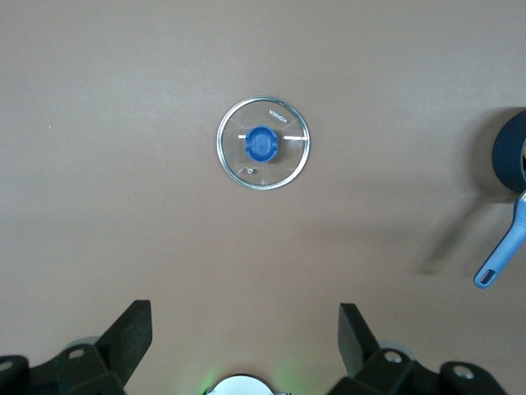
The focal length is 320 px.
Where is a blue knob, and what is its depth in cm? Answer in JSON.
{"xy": [261, 139], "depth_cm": 54.1}
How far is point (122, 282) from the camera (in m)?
0.67
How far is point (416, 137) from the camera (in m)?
0.58
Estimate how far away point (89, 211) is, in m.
0.65
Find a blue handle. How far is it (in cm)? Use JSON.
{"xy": [514, 239], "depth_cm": 51.8}
